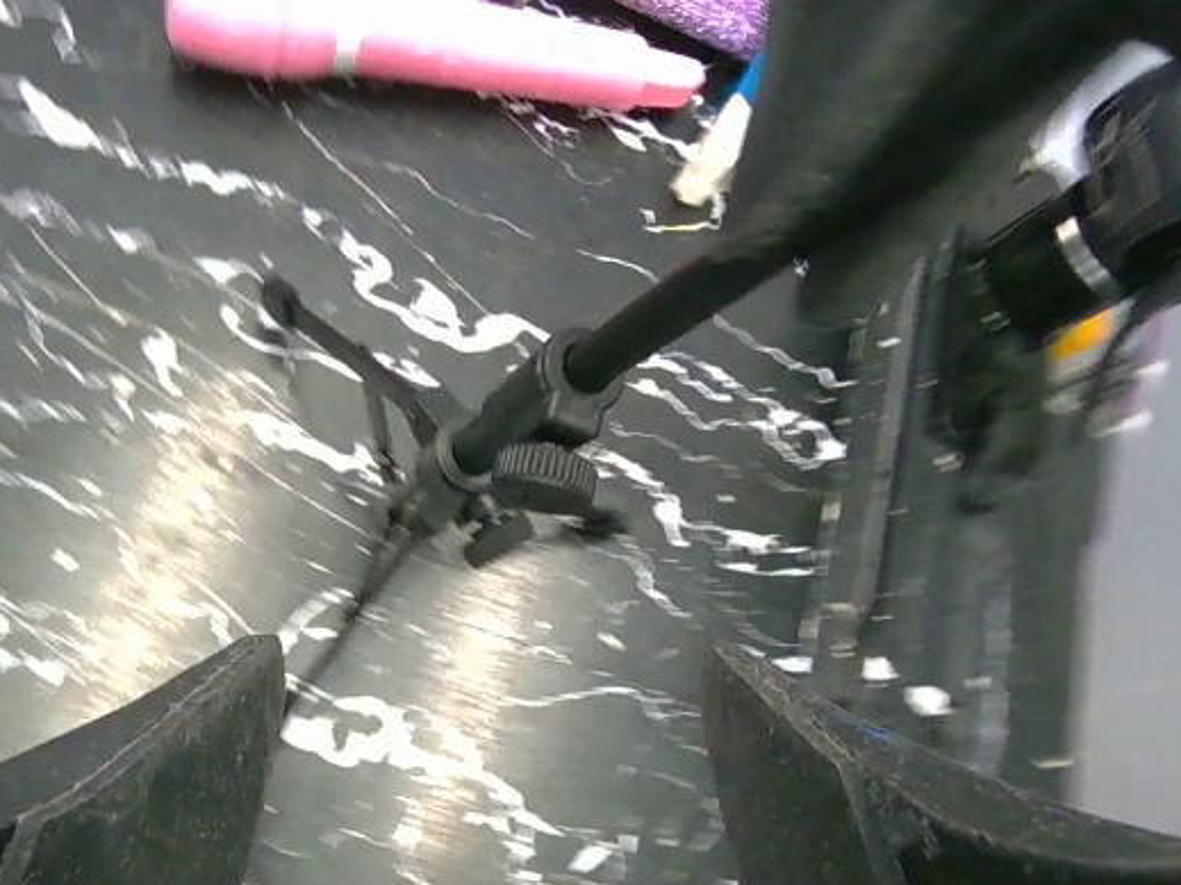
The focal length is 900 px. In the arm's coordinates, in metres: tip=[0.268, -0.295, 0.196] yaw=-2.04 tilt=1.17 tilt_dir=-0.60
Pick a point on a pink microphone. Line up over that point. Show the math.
Pink microphone: pixel (440, 44)
Going straight down, the gripper lands at: (348, 739)
Error right in the image ~ 0.018 m
Error up in the image ~ 0.277 m
Image right, in the arm's axes = (cos(yaw), sin(yaw)) = (cos(-2.04), sin(-2.04)) = (-0.452, -0.892)
Image up, in the arm's axes = (-sin(yaw), cos(yaw)) = (0.892, -0.452)
Move = error right * image right + error up * image up = 0.018 * (-0.452, -0.892) + 0.277 * (0.892, -0.452) = (0.239, -0.141) m
Target = tip + move = (0.268, -0.295) + (0.239, -0.141) = (0.507, -0.436) m
Length of the move = sqrt(0.239**2 + (-0.141)**2) = 0.277 m
Already lined up (within 0.02 m)? 0.277 >= 0.02, so no
